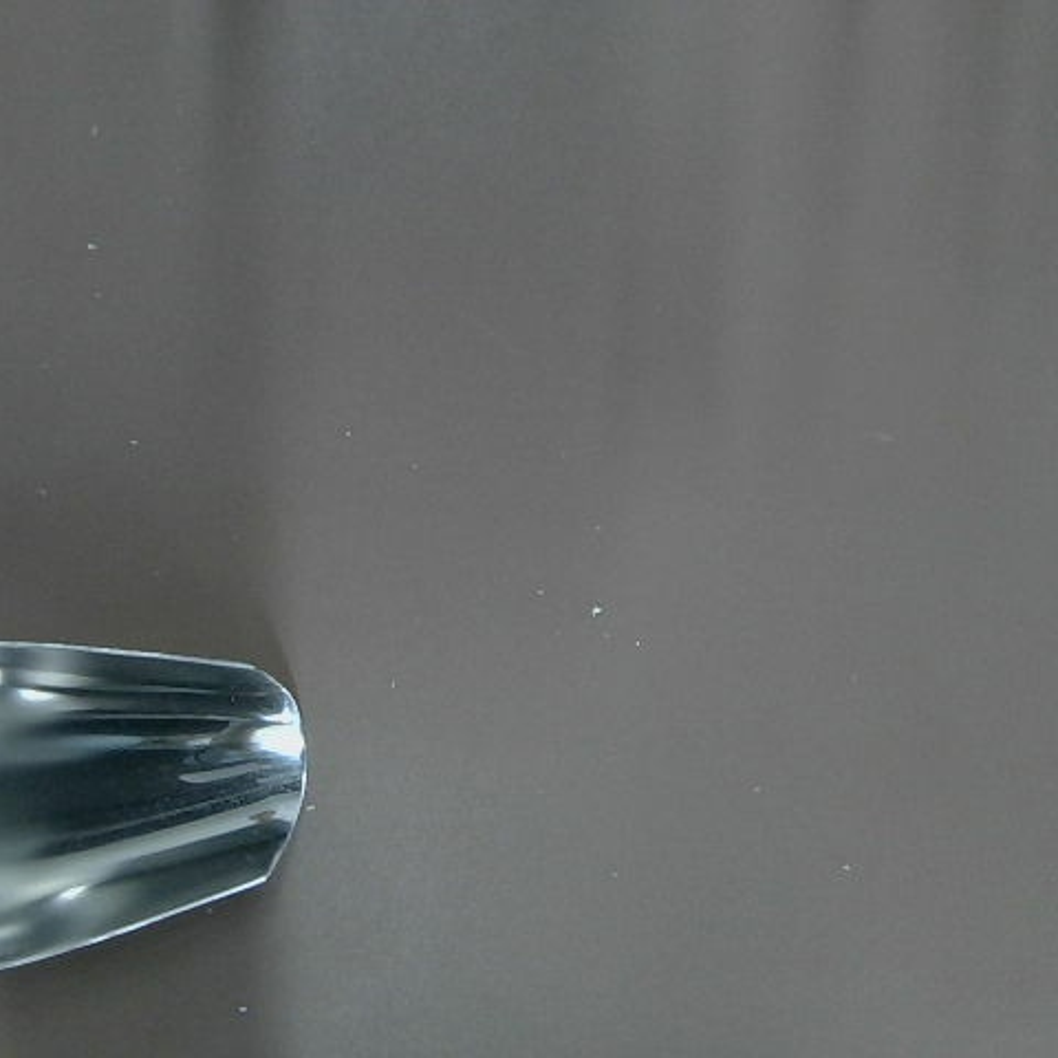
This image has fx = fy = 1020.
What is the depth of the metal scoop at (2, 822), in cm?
30.5
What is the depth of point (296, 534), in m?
0.34
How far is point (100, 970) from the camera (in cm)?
33.9
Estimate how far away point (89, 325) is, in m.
0.33
